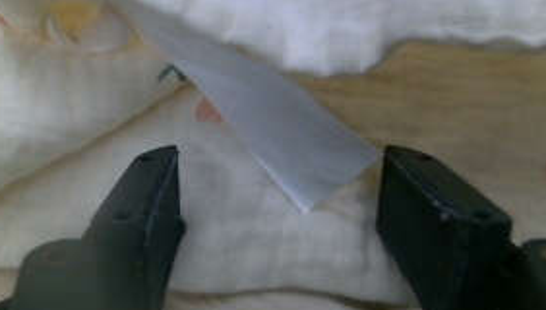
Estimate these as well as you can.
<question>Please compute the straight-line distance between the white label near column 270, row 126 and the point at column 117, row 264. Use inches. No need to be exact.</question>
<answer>Around 2 inches.</answer>
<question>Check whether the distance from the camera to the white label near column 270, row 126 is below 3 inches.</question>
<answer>No.</answer>
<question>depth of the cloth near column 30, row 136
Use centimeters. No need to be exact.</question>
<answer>Around 10 centimeters.</answer>
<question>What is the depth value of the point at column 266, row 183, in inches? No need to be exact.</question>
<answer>Around 4 inches.</answer>
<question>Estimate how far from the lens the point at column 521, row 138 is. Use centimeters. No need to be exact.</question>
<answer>Around 12 centimeters.</answer>
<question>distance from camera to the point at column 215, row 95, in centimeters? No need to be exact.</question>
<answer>Around 10 centimeters.</answer>
